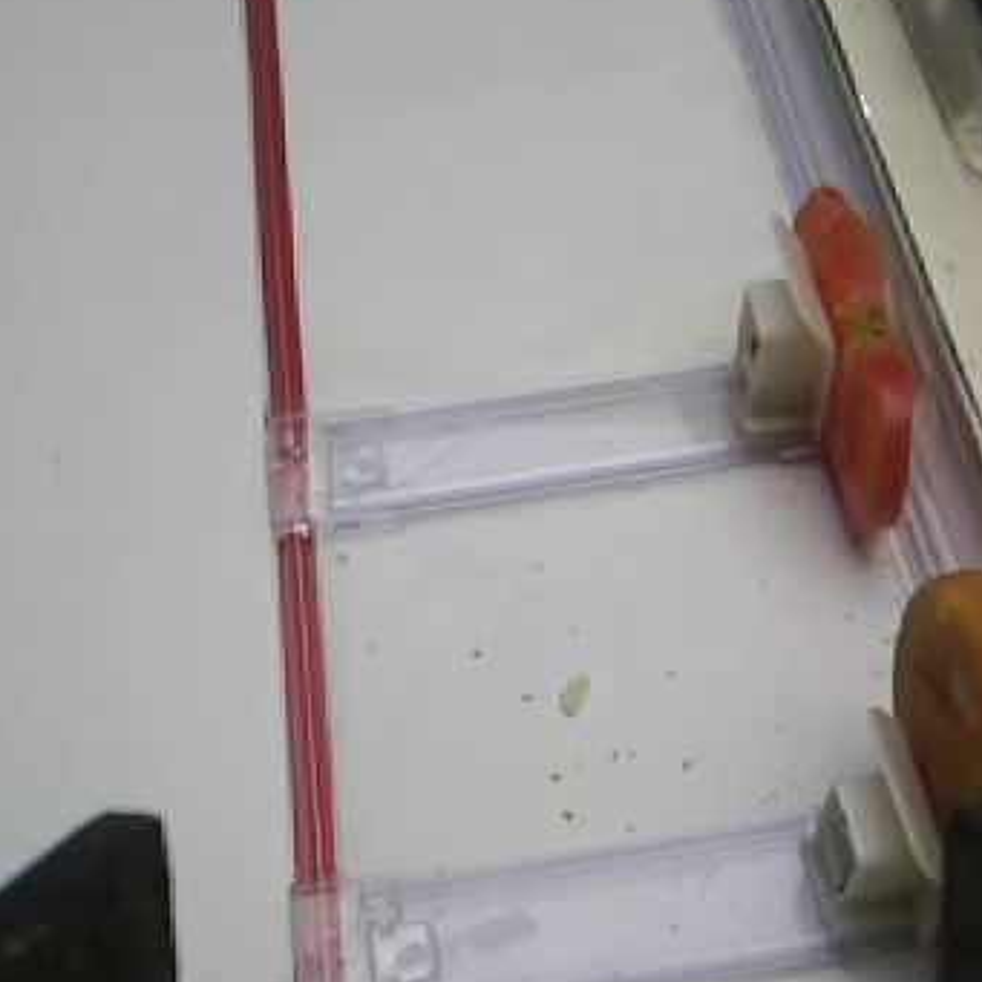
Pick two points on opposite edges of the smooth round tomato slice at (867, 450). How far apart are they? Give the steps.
True size ≈ 4.9 cm
Opposite edges: (858, 539), (878, 345)
Size in the image = sqrt((878 - 858)^2 + (539 - 345)^2) = 195 px
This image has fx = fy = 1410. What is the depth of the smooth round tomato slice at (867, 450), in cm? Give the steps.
Distance = focal length * true size / size in the image = 1410 * 4.9 / 195 = 35.4 cm
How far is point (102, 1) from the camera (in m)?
0.508
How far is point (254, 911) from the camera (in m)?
0.337
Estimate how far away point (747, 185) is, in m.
0.447
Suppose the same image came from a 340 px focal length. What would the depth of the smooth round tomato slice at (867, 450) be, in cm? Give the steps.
Distance = focal length * true size / size in the image = 340 * 4.9 / 195 = 8.5 cm
